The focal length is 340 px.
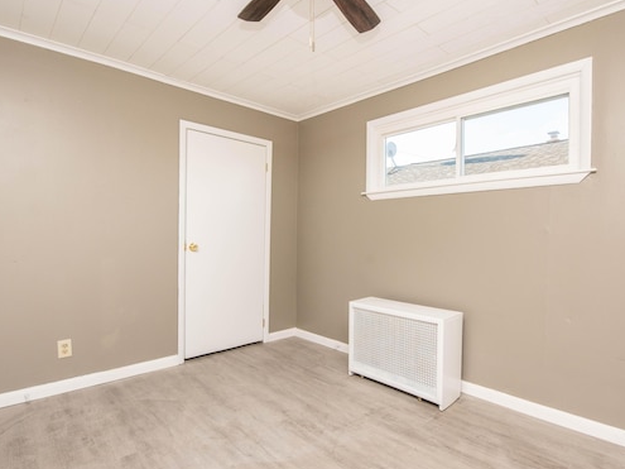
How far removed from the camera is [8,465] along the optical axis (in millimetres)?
1835

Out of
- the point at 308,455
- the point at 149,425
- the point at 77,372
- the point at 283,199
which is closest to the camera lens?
the point at 308,455

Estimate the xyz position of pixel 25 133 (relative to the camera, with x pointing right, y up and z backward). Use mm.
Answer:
(-1965, 694, -2544)

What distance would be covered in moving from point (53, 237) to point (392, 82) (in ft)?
9.58

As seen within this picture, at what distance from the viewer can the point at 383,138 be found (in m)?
3.22

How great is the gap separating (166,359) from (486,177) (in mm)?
3042

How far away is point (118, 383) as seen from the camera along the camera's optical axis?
2.79 metres

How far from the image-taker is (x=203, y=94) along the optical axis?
3350 mm

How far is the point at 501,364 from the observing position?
7.56ft

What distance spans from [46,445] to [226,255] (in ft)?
6.19

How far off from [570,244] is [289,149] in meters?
2.91

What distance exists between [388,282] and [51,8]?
2992mm

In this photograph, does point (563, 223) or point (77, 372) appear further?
point (77, 372)

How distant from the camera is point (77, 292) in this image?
2711 millimetres

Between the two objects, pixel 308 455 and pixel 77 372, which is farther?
pixel 77 372

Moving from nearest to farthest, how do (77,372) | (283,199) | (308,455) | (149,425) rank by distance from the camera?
(308,455) < (149,425) < (77,372) < (283,199)

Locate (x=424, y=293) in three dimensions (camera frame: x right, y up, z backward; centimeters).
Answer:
(94, -49, -277)

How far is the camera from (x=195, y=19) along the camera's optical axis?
2.22 meters

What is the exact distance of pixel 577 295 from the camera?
78.4 inches

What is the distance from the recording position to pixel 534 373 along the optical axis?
215 centimetres

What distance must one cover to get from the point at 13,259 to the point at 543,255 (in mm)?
3548

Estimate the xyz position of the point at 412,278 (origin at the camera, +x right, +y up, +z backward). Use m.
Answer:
(0.86, -0.38, -2.87)
